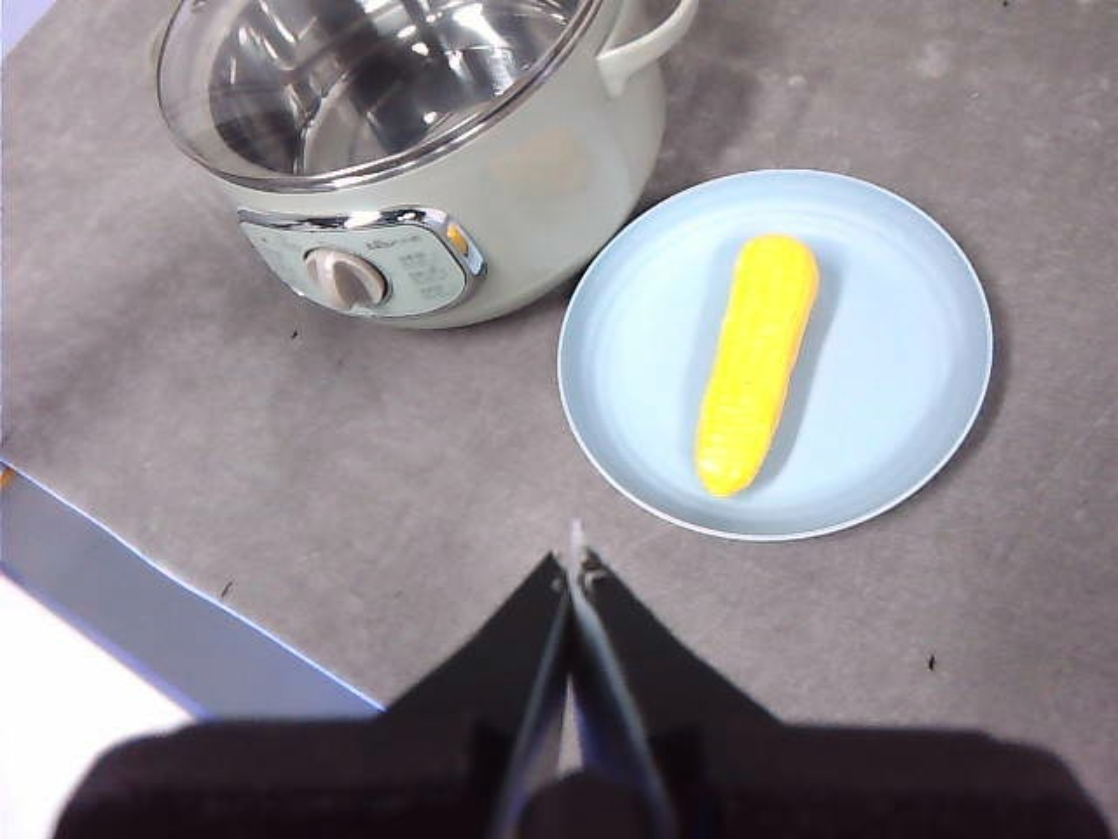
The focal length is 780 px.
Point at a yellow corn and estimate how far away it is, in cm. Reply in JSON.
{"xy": [774, 287], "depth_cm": 36.8}
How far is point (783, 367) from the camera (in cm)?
36.0
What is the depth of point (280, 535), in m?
0.429
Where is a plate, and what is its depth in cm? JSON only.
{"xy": [891, 376], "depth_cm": 37.2}
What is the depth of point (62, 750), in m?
0.415
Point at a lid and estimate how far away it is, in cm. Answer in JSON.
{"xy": [289, 95], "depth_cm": 45.4}
